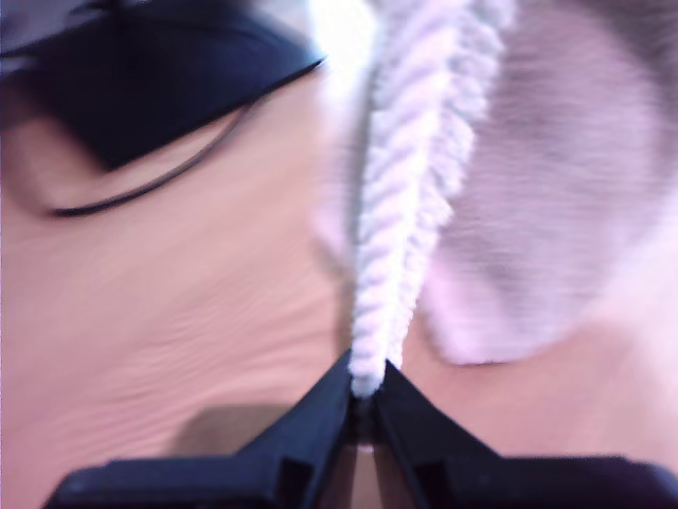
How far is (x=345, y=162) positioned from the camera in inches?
11.23

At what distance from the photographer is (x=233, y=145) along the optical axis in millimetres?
297

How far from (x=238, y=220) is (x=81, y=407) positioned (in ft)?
0.373

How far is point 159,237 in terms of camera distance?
9.85 inches

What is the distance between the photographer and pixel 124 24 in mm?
365

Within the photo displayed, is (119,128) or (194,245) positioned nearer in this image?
(194,245)

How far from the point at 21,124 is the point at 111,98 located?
6.2cm

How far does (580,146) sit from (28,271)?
0.834 feet

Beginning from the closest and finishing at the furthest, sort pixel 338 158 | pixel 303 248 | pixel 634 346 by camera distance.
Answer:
pixel 634 346, pixel 303 248, pixel 338 158

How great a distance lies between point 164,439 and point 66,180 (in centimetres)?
17.6

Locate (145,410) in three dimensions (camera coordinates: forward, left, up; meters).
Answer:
(0.191, 0.080, -0.060)

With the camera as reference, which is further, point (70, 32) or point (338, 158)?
point (70, 32)

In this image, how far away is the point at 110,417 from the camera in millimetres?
190

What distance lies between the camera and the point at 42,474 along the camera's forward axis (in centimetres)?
17.7

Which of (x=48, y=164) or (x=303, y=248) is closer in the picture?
(x=303, y=248)

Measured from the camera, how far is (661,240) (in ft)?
0.789

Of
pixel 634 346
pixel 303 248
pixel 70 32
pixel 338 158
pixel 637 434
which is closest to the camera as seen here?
pixel 637 434

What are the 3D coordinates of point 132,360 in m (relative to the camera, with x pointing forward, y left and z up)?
(0.206, 0.091, -0.043)

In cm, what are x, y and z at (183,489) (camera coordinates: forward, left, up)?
(5.5, 1.8, -2.6)

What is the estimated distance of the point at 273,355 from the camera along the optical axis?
20.5 cm

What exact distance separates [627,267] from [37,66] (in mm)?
399

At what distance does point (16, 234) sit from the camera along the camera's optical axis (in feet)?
0.831

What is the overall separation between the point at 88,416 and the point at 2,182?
0.170m
